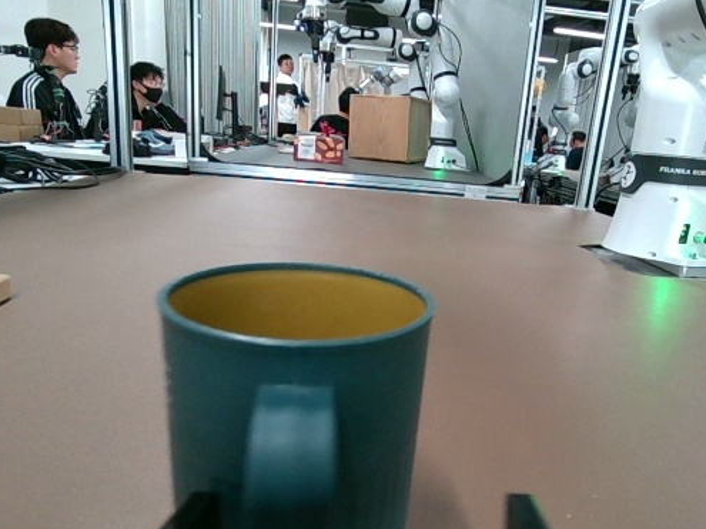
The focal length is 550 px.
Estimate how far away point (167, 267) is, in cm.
54.8
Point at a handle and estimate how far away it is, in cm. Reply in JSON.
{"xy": [290, 461], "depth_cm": 11.7}
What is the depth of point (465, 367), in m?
0.367
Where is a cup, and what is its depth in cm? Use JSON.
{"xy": [297, 358], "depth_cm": 12.9}
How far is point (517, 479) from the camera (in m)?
0.246
